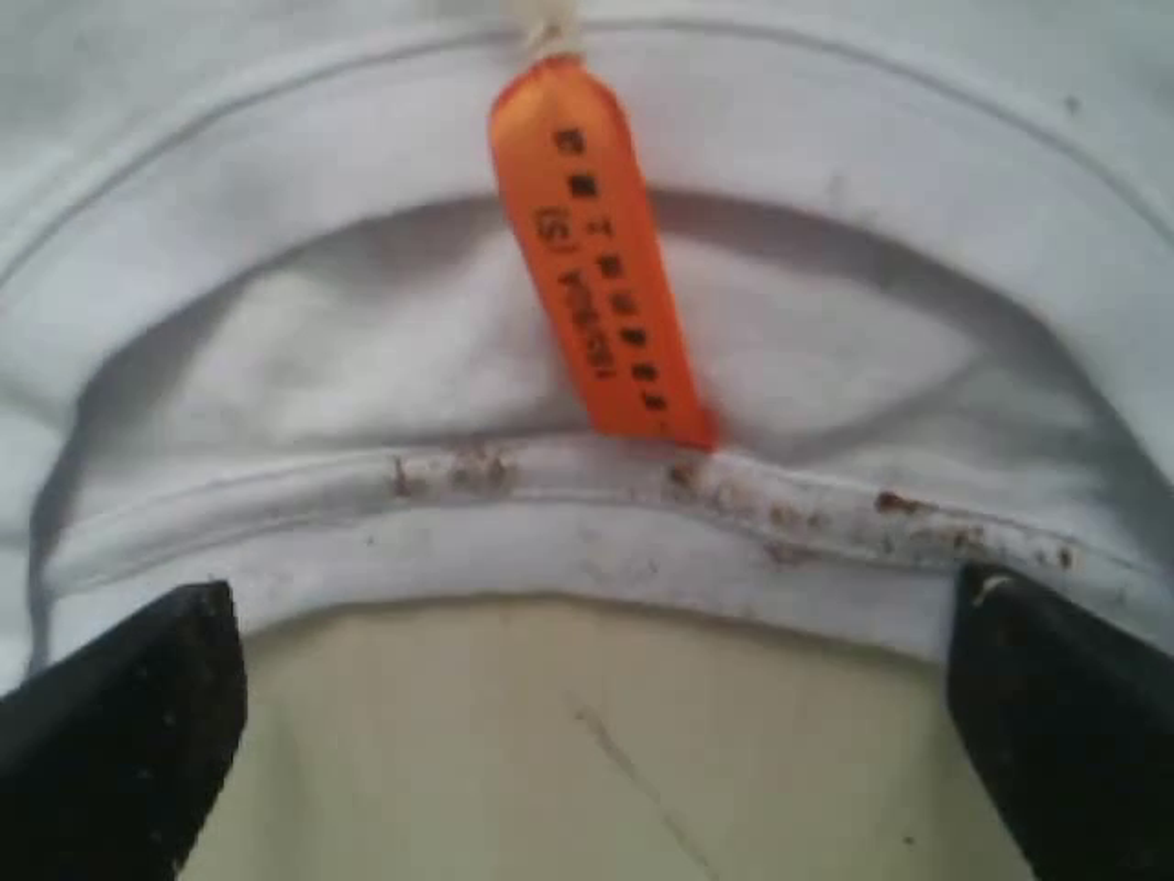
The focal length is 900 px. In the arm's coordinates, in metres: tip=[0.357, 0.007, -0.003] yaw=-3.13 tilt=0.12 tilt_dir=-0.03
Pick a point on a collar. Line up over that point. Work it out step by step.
Collar: at (551, 531)
Spot straight below the gripper: (605, 586)
Error right in the image ≈ -0.008 m
Error up in the image ≈ 0.009 m
Image right, in the arm's axes = (cos(yaw), sin(yaw)) = (cos(-3.13), sin(-3.13)) = (-1.000, -0.012)
Image up, in the arm's axes = (-sin(yaw), cos(yaw)) = (0.012, -1.000)
Move = error right × image right + error up × image up = -0.008 × (-1.000, -0.012) + 0.009 × (0.012, -1.000) = (0.008, -0.009) m
Goal = tip + move = (0.357, 0.007) + (0.008, -0.009) = (0.365, -0.002) m
Distance to move = √(0.008² + (-0.009)²) = 0.012 m
Already lined up (within 0.02 m)? 0.012 < 0.02, so yes
